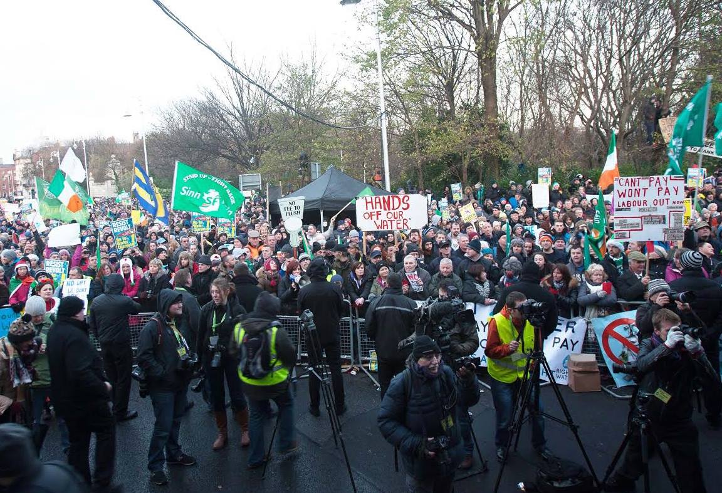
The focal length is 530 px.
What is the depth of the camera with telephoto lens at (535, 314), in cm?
478.9
